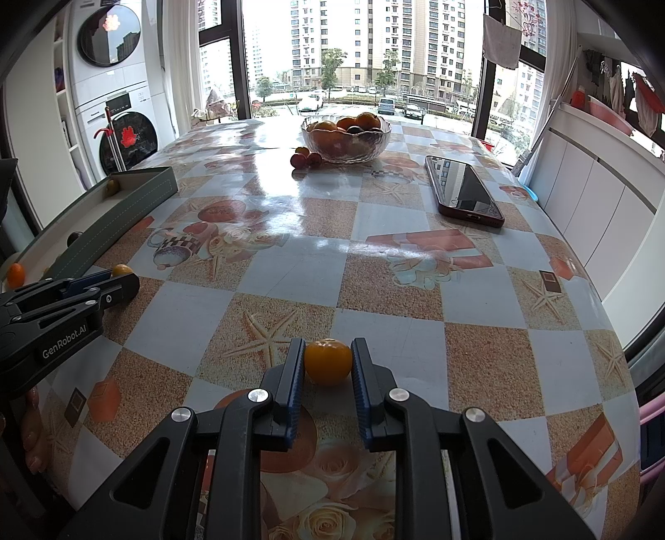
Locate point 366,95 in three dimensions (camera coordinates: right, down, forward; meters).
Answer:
(0.487, -2.273, 2.449)

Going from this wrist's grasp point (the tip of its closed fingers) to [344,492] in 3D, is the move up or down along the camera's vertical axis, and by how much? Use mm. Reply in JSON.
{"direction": "down", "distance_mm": 50}

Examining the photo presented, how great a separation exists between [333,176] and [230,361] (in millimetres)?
234

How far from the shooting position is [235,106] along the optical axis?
1430 millimetres

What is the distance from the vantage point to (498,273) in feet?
0.551

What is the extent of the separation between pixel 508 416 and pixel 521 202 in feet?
0.937

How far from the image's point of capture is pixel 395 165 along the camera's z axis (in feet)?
1.018

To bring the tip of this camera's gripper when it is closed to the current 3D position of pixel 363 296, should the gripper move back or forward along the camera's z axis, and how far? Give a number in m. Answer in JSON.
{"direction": "forward", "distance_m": 0.027}

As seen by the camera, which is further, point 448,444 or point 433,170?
point 433,170

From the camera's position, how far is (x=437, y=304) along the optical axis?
0.493 ft

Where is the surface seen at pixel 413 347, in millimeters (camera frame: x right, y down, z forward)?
(47, 35, 131)

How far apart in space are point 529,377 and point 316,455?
5.03 inches

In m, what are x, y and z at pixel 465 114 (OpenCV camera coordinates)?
(1.502, -1.831, 2.005)

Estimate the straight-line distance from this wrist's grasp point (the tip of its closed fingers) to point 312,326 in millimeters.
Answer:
20

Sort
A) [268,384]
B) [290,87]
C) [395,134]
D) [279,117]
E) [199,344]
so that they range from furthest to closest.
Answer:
[290,87], [279,117], [395,134], [199,344], [268,384]

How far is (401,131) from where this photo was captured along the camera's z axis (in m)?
0.444

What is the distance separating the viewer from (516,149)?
1372 mm

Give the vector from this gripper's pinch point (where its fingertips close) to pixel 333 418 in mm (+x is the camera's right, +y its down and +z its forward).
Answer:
(3, 25, -24)

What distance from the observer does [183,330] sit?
0.139m

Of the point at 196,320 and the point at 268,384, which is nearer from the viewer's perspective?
the point at 268,384

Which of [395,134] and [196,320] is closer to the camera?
[196,320]

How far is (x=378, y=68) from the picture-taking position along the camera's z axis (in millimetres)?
2188

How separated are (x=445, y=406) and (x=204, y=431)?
107 millimetres

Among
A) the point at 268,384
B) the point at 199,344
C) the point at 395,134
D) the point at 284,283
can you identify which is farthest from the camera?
the point at 395,134

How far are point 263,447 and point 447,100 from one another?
323.8 centimetres

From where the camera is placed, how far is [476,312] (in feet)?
0.473

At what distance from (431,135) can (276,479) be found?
0.586 metres
